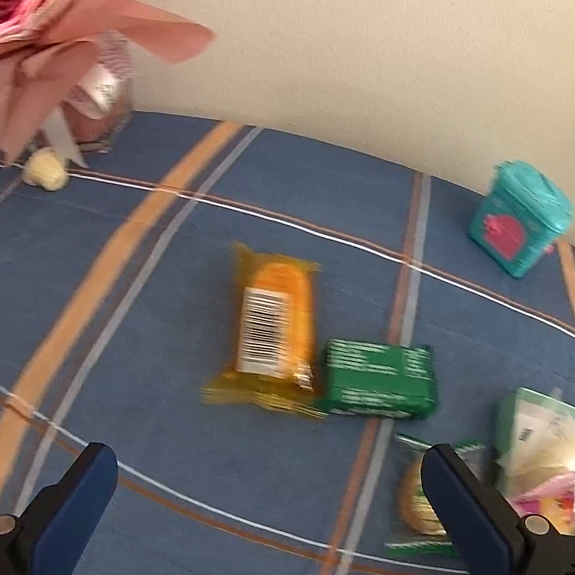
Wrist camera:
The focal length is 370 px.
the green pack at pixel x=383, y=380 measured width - 4.5 cm
